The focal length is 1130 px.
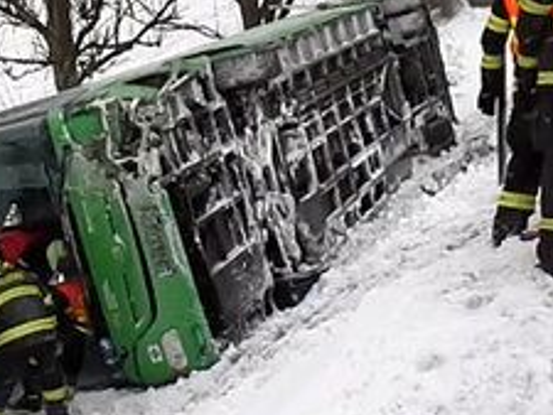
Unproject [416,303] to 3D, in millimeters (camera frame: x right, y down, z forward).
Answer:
(639, 437, 5158)

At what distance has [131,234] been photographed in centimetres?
579

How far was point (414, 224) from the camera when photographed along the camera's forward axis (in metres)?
7.10

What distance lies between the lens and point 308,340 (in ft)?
18.2

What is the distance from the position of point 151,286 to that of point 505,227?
6.05 ft

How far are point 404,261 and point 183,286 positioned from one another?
1.25 m

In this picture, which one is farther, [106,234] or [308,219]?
[308,219]

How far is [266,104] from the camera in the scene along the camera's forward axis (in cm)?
694

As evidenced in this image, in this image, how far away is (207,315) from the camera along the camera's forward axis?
20.3 ft

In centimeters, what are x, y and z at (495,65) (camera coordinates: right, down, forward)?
(108, -70, 557)

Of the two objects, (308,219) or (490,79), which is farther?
(308,219)

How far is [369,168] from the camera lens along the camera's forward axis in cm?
813

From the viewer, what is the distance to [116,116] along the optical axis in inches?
227

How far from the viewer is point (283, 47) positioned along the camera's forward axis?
7195 millimetres

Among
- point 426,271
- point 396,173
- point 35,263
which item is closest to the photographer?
point 426,271

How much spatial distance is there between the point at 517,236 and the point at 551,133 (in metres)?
0.95

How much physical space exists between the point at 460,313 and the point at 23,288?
2.40 meters

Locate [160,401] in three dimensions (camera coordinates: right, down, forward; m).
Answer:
(-0.60, 1.00, 5.81)

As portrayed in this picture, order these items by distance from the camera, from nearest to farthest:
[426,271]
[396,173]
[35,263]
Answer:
[426,271] < [35,263] < [396,173]

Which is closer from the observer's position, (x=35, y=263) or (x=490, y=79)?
(x=490, y=79)

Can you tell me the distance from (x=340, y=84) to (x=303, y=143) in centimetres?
100

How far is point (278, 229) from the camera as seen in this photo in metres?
6.69

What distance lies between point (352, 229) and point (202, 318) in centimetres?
187
